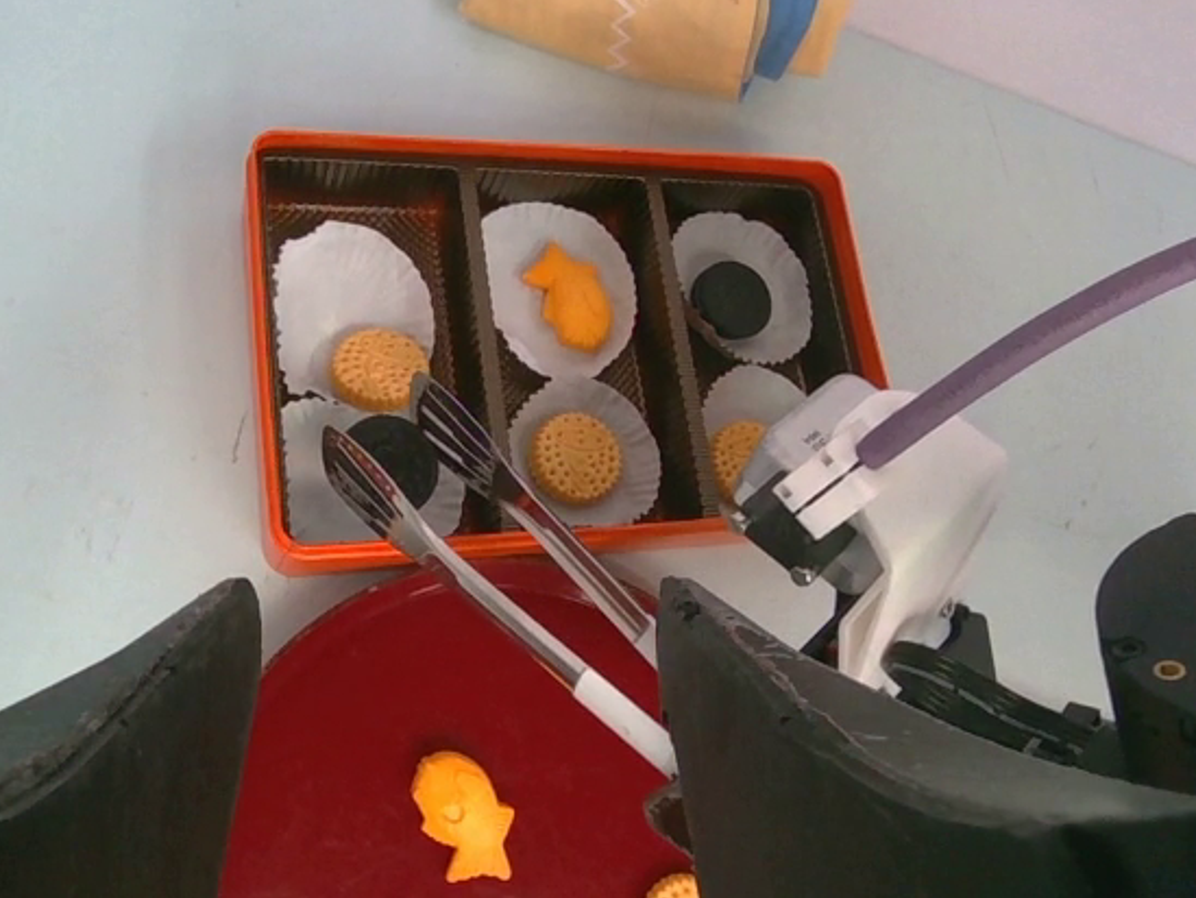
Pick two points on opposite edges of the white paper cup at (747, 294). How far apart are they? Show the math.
Real span ≈ 9.0 cm
Edge pixels: (727, 214), (764, 362)
Span in the image = √((764 - 727)² + (362 - 214)²) = 153 px
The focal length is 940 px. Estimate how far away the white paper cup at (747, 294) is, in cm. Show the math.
Distance = focal length · real span / span in the image = 940 · 9.0 / 153 = 55.3 cm
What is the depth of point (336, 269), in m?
0.471
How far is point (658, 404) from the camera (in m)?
0.490
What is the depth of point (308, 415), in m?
0.440
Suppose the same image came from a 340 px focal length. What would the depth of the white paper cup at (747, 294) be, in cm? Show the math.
Distance = focal length · real span / span in the image = 340 · 9.0 / 153 = 20.0 cm
